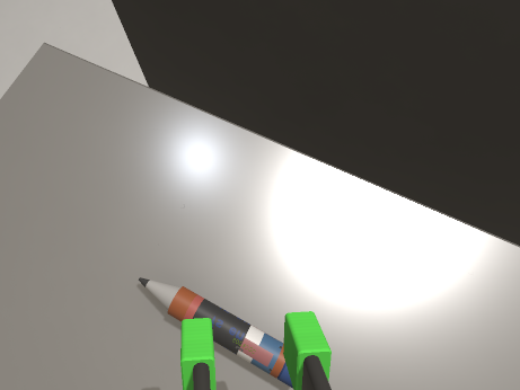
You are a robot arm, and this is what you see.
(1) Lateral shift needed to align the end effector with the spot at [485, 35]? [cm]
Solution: right by 14.9 cm
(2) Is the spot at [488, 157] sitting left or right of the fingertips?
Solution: right
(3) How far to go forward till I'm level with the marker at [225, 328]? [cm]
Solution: 6.3 cm
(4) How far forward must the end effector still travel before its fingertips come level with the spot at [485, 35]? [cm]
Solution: 12.8 cm
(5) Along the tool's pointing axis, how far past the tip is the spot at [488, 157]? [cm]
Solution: 18.3 cm
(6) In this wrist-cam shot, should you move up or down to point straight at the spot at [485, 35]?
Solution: up
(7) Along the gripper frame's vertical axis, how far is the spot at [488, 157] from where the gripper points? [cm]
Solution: up by 0.3 cm
